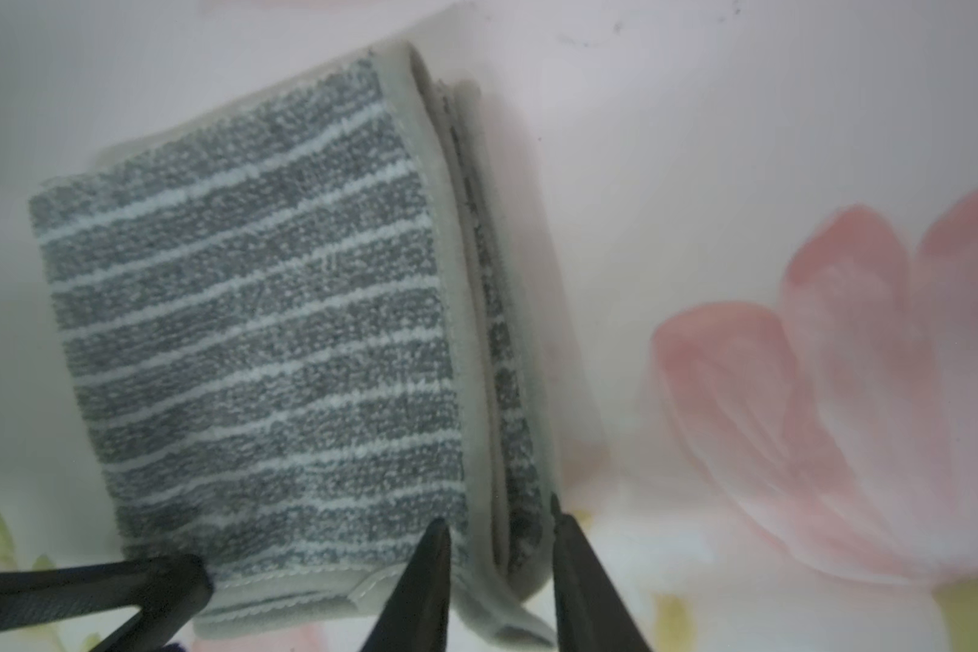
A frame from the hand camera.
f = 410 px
Tool frame: the dishcloth at x=294, y=329's up/down offset from the tool axis? (in meters)
up: 0.033 meters
What's the sideways correction so the jaws line up with the dishcloth at x=294, y=329? (in meters)
left: 0.057 meters
Would the dishcloth at x=294, y=329 remain out ahead of the end effector after it moves 0.052 meters forward? Reply YES or NO.
NO
